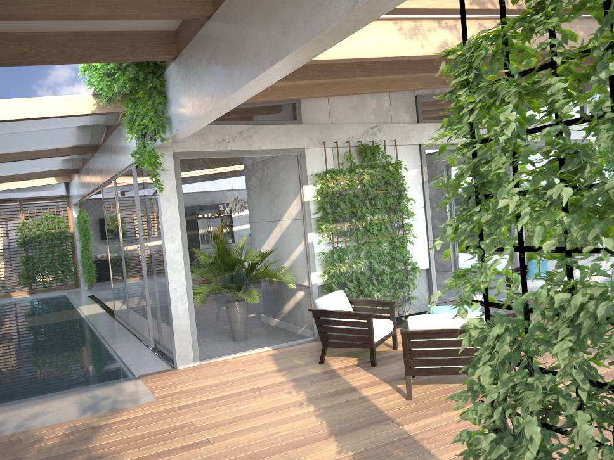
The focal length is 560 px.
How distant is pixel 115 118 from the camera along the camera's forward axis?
8780 millimetres

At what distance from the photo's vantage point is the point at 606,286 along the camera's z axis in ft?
5.77

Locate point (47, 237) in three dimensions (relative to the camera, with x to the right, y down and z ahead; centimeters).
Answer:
(-848, 24, 1842)

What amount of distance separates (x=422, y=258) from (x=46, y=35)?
5850mm

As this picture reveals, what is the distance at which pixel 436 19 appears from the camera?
5.92m

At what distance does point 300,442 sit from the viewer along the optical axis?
4.32 m

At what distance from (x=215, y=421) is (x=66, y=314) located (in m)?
9.58

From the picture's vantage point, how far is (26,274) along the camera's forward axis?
18.0 meters

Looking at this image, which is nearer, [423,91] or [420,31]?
[420,31]

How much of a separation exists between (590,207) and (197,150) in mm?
5805

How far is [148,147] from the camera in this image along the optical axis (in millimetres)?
6461

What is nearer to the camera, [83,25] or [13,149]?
[83,25]

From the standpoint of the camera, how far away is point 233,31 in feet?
13.6

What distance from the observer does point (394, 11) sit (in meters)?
4.13

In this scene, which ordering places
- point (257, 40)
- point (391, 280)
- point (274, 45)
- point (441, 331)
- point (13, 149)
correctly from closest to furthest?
point (274, 45) → point (257, 40) → point (441, 331) → point (391, 280) → point (13, 149)

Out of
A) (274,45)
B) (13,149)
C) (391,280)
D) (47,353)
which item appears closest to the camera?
(274,45)

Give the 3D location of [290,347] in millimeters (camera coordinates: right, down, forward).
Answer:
(-223, 1564, 7472)

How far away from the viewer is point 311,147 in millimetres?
7780

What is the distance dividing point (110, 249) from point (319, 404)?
745cm

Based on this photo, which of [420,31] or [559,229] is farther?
[420,31]

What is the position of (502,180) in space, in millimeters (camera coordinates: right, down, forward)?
(702, -179, 2019)

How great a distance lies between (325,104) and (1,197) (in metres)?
14.2

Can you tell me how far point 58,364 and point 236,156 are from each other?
13.2 feet
